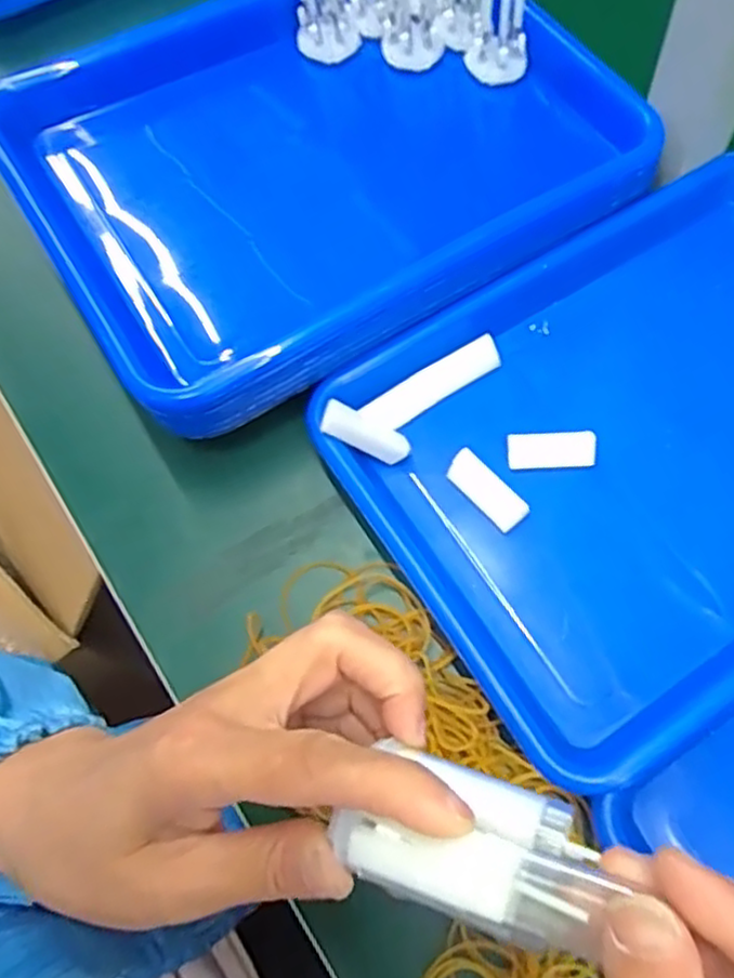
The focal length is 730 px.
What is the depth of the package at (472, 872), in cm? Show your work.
Edges: (332, 813), (599, 928)
Actual span ≈ 7.8 cm
Span in the image = √((599 - 332)² + (928 - 813)²) = 291 px
Distance from the camera = focal length · actual span / span in the image = 730 · 7.8 / 291 = 19.6 cm
